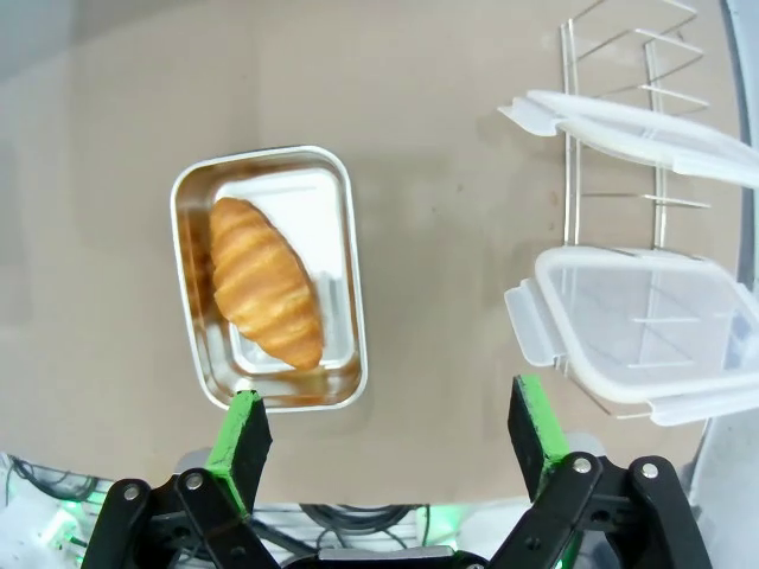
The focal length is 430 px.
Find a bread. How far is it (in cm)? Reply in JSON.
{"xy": [265, 295], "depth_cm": 29.5}
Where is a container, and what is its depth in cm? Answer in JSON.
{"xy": [299, 184], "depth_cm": 31.9}
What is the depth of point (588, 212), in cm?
32.5
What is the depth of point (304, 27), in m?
0.295
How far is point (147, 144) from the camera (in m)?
0.314
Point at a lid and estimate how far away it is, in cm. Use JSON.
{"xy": [594, 123], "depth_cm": 17.7}
